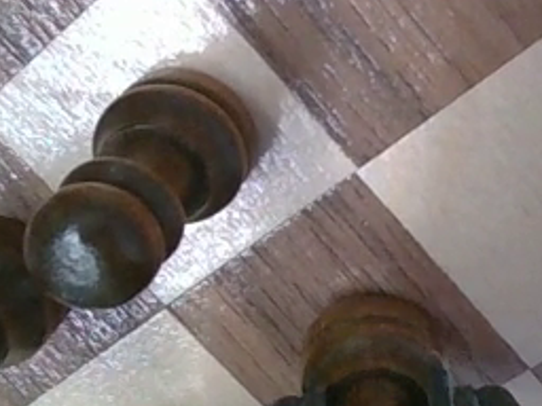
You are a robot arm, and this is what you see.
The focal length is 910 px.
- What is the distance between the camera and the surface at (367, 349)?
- 9.6 centimeters
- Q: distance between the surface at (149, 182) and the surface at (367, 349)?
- 3.1 centimeters
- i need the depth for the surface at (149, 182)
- 8.0 centimeters
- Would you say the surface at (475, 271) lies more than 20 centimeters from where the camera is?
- no
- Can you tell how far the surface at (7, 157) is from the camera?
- 10.6 centimeters
